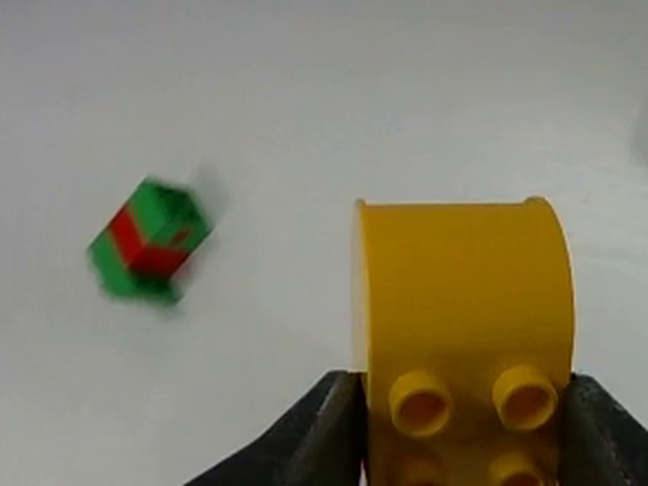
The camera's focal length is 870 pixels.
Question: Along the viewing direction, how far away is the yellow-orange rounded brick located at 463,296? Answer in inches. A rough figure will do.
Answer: About 5 in.

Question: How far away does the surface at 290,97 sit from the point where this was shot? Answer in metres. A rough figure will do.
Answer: Close to 0.47 m.

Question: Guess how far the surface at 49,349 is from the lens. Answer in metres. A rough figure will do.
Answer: 0.56 m.

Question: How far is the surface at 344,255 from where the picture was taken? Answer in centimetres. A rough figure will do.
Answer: It's roughly 42 cm from the lens.

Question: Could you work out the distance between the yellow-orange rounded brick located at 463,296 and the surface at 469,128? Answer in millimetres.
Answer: roughly 273 mm

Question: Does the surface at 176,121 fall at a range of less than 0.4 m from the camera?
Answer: No.

